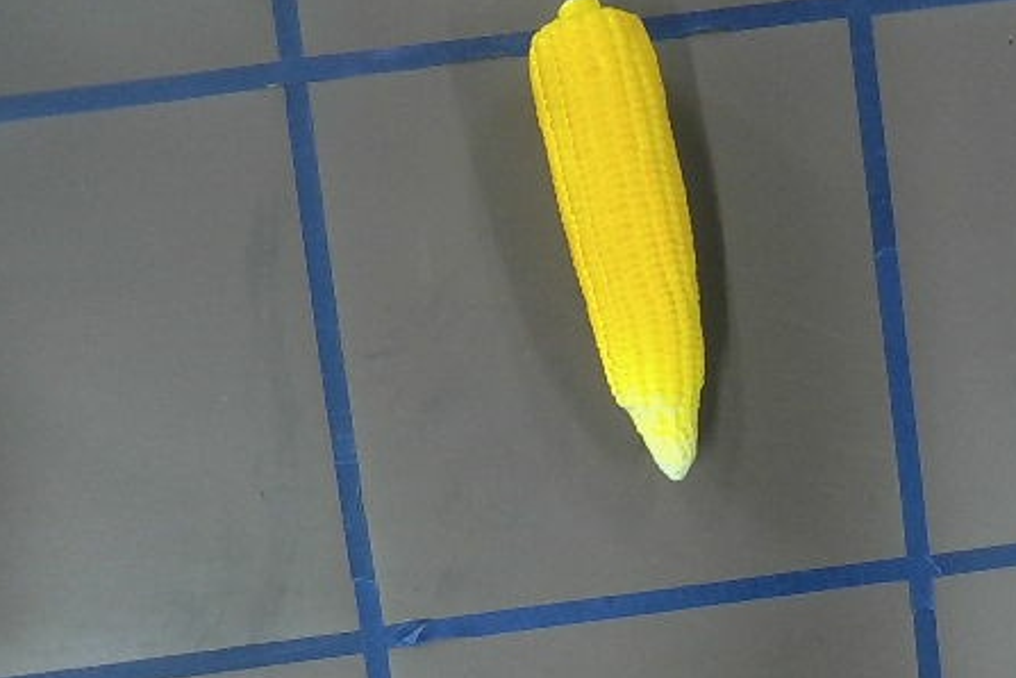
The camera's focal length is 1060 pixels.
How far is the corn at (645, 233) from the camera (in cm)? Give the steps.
True size ≈ 4.6 cm
Edge pixels: (572, 249), (690, 224)
Size in pixels = √((690 - 572)² + (249 - 224)²) = 121 px
Distance = focal length · true size / size in pixels = 1060 · 4.6 / 121 = 40.3 cm
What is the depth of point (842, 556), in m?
0.450
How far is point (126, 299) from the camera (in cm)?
43.1
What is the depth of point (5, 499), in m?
0.436
